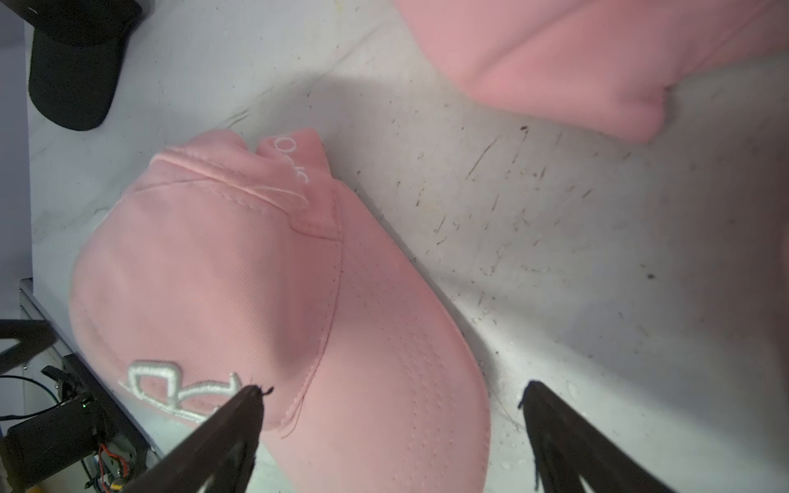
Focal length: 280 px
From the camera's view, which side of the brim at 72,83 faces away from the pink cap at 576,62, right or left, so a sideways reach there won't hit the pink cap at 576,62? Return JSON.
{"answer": "left"}
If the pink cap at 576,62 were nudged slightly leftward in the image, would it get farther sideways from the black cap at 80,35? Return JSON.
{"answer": "no"}
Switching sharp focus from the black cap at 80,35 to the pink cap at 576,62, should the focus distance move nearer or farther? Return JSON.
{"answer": "nearer"}
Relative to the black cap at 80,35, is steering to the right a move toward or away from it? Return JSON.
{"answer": "away from"}
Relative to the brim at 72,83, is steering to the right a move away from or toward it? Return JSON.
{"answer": "away from"}
